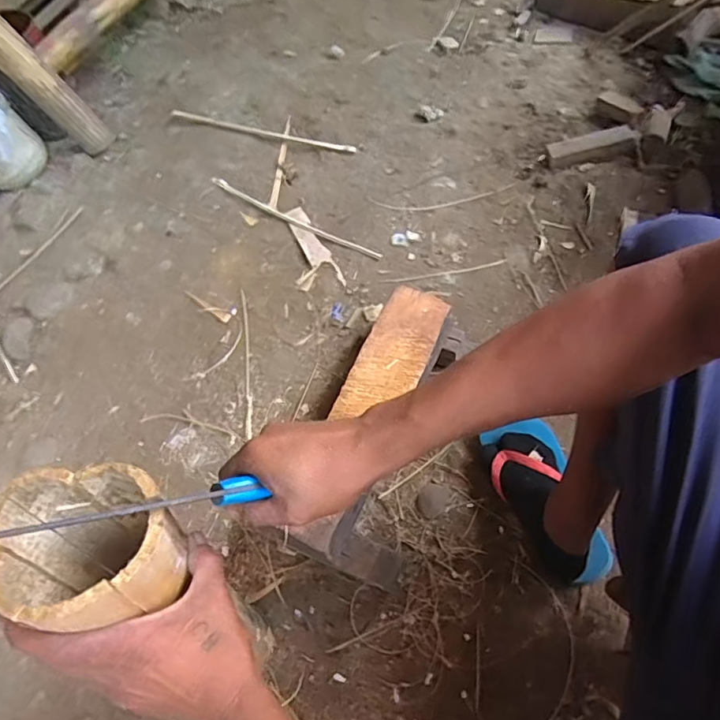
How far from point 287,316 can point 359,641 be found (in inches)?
24.27

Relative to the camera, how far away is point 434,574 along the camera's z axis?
0.72m

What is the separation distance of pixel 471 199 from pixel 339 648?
956 millimetres

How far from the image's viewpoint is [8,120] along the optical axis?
1294mm

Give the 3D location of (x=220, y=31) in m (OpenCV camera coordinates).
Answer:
(-0.380, -0.916, 1.638)

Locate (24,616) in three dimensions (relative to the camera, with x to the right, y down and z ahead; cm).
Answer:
(-18.6, 14.5, 30.6)

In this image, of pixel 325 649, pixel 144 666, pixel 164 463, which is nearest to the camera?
pixel 144 666

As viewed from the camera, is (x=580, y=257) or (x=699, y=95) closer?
(x=580, y=257)

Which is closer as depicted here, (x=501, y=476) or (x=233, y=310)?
(x=501, y=476)

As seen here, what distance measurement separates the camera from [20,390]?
1.09 metres

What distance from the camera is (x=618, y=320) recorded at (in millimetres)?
307

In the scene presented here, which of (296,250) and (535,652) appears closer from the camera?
(535,652)

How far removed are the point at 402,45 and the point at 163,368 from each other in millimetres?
1223

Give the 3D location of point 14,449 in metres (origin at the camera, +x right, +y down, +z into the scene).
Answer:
(-0.599, 0.162, 0.987)

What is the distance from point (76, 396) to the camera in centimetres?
104.9

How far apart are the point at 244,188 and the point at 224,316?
1.201 ft

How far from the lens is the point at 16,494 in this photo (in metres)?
0.36

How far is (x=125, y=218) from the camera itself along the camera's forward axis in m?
1.29

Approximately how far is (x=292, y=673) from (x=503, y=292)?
2.442 ft

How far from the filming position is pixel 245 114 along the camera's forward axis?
1.51m

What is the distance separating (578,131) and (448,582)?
113.5 cm

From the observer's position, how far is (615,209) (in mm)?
1114

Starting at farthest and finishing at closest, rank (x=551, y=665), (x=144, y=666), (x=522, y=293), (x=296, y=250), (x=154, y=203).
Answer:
(x=154, y=203) → (x=296, y=250) → (x=522, y=293) → (x=551, y=665) → (x=144, y=666)
